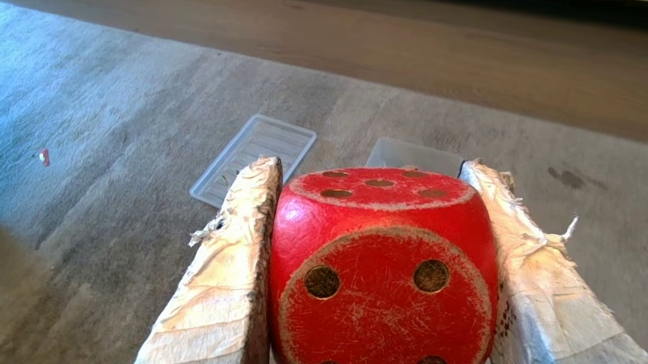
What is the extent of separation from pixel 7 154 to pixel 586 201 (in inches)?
55.21

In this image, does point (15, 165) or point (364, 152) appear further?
point (15, 165)

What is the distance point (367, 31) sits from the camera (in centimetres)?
128.3

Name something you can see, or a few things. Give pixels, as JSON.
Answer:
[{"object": "red die", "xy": [384, 288]}]

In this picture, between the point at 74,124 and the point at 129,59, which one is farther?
the point at 129,59

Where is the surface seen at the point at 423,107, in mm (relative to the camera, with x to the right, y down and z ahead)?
(248, -183, 1046)

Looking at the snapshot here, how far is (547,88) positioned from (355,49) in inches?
20.72

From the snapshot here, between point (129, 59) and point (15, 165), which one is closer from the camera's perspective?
point (15, 165)

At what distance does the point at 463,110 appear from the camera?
102.7 centimetres

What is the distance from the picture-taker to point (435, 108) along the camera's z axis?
3.418ft

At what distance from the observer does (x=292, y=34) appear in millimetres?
1319

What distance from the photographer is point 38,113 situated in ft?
4.012

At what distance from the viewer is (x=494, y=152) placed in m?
0.927

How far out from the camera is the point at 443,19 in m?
1.277

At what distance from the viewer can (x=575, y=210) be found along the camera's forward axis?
0.817m

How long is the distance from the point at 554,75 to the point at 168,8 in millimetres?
1266

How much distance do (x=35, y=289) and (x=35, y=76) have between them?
2.615ft

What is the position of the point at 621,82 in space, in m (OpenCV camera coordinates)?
(0.742, -0.248, 1.029)
